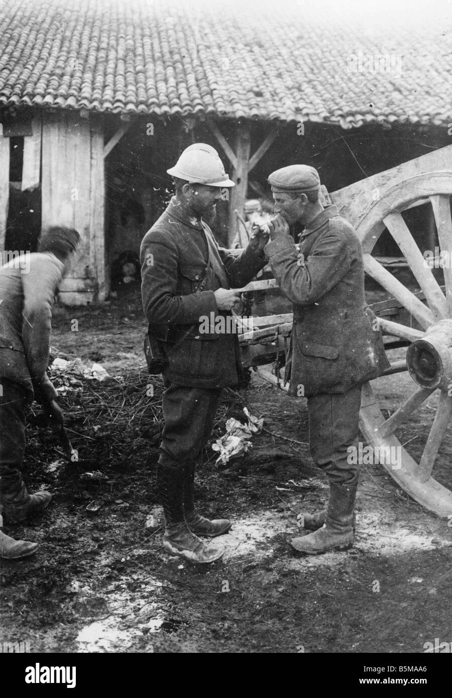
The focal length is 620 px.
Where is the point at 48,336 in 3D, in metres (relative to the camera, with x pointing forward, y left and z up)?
(3.38, 0.96, 0.07)

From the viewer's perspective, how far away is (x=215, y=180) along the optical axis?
2.97m

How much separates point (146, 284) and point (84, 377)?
277 cm

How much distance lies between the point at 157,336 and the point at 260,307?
1.82 meters

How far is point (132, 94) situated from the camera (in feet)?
34.0

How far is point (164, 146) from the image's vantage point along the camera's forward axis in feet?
39.2

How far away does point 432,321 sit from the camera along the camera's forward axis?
10.8 ft

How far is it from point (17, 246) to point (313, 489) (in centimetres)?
923

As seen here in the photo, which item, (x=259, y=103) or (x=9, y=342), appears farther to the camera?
(x=259, y=103)

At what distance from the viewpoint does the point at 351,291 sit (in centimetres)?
303

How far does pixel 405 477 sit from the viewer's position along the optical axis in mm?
3441

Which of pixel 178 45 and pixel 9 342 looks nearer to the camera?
pixel 9 342

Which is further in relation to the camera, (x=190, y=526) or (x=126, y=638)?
(x=190, y=526)

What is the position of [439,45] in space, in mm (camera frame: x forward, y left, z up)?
(12992, -4467, 6336)

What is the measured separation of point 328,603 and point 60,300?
9.45 meters

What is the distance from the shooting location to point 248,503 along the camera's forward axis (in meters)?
3.80

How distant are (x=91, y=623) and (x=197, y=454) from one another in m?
0.93

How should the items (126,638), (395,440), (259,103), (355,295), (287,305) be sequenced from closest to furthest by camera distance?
1. (126,638)
2. (355,295)
3. (395,440)
4. (287,305)
5. (259,103)

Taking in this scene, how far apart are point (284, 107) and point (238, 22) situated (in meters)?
4.17

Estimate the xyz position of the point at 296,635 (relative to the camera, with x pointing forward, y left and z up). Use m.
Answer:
(2.56, -0.29, -1.18)

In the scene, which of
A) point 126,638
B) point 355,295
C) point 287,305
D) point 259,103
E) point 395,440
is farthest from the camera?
point 259,103

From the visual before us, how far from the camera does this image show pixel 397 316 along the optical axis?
3.98 m

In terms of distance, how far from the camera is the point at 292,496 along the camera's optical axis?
3.87 m
